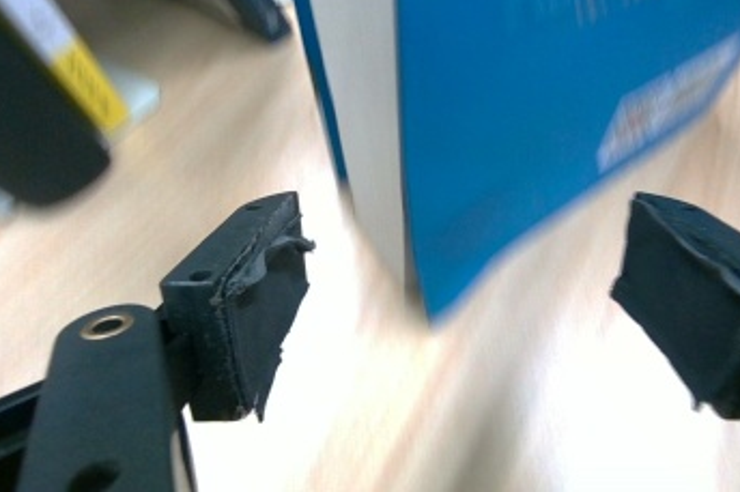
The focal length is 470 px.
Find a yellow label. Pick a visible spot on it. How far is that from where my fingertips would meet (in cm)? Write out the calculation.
Where the fingertips would meet: pixel (474, 242), depth ≈ 11.2 cm
Yellow label: pixel (78, 74), depth ≈ 18.0 cm
Ahead = object depth - fingertip depth = 18.0 - 11.2 = 6.8 cm
Right of the fingertips ≈ -14.7 cm
Down from the fingertips ≈ -6.4 cm
Straight-line distance = √(ahead² + right² + down²) = √(6.8² + (-14.7)² + (-6.4)²) = 17.4 cm
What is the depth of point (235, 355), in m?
0.072
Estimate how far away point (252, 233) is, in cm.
8.0
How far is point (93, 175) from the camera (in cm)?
18.6
